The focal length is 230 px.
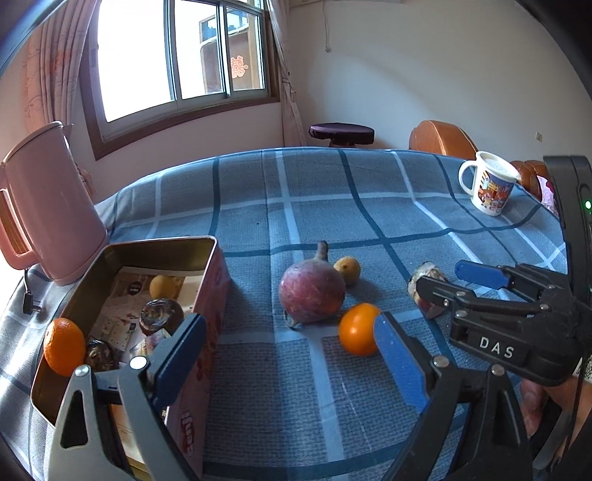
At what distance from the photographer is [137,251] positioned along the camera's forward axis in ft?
0.66

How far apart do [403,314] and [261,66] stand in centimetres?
231.7

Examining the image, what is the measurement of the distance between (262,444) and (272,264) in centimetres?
16.6

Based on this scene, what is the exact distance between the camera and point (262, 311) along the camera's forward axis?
0.18 metres

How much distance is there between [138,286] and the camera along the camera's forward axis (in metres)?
0.20

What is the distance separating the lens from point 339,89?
186.0cm

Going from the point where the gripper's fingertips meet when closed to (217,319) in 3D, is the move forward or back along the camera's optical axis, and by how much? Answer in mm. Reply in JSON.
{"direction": "forward", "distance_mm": 37}

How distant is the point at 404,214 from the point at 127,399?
341 millimetres

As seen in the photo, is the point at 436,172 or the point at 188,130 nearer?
the point at 436,172

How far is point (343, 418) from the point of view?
0.364 ft

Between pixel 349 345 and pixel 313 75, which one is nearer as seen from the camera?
pixel 349 345

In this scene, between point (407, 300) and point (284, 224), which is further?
point (284, 224)

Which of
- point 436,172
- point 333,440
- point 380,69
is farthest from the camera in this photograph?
point 380,69

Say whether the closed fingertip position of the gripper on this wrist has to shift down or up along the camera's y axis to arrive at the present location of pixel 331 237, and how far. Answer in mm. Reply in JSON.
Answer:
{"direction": "up", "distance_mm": 53}

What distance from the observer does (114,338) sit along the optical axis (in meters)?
0.15

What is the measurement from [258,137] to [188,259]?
1886 millimetres

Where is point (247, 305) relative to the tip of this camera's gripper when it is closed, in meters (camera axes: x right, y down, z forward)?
(-0.036, 0.010, 0.060)

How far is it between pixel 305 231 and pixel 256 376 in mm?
174

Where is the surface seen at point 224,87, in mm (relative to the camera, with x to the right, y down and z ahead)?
(-502, -1268, 1338)

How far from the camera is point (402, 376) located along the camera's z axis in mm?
74

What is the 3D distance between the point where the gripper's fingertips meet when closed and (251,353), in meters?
0.05

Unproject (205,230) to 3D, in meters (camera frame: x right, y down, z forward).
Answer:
(-0.111, -0.030, 0.285)

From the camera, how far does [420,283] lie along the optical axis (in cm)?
15.4

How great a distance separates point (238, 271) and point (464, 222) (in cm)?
33.5

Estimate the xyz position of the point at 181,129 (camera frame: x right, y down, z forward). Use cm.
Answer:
(-62.4, -71.6, 106.3)

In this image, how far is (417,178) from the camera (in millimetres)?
334

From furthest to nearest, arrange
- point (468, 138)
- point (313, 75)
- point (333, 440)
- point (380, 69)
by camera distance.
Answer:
point (313, 75) > point (380, 69) > point (468, 138) > point (333, 440)
